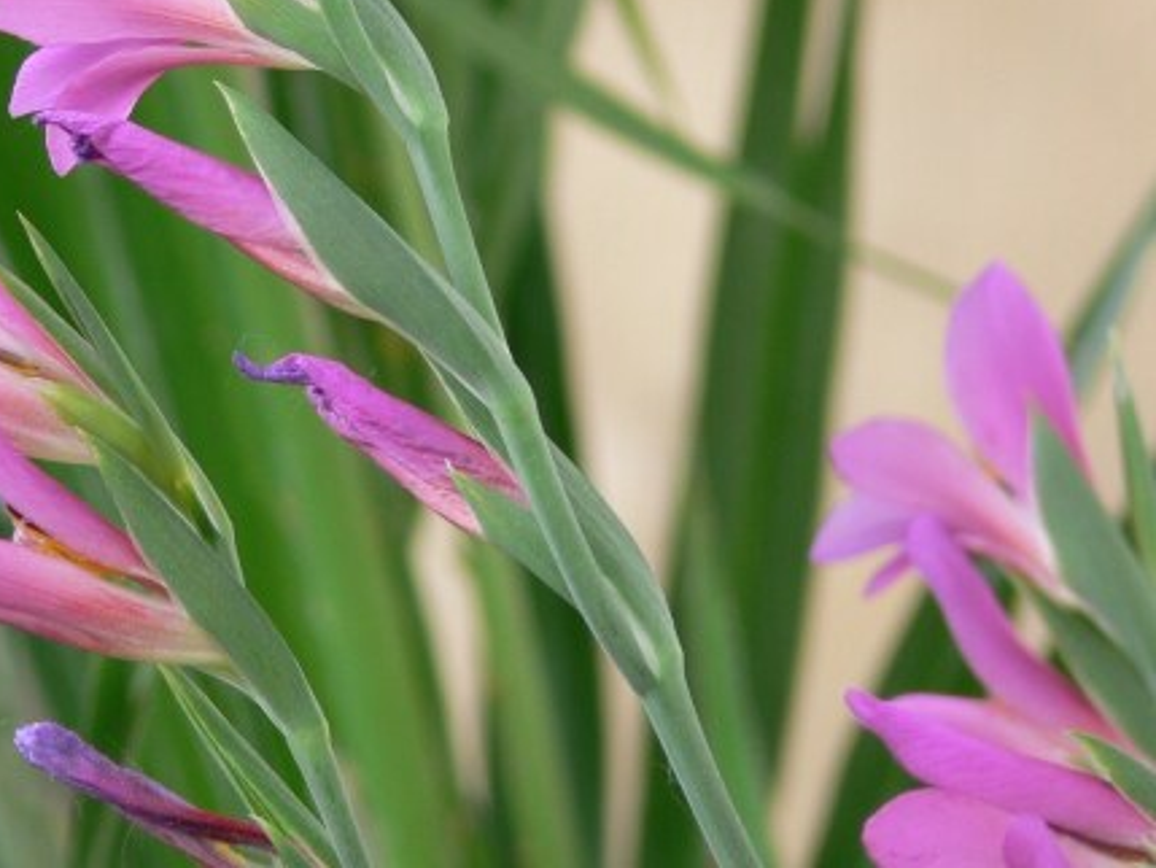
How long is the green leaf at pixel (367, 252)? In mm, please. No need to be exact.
39mm
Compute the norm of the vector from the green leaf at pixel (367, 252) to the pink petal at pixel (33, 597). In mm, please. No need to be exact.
61mm
